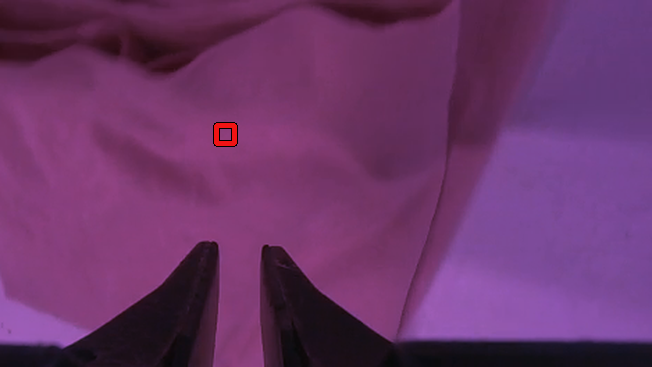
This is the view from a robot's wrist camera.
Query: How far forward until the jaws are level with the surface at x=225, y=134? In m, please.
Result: About 0.055 m, forward only.
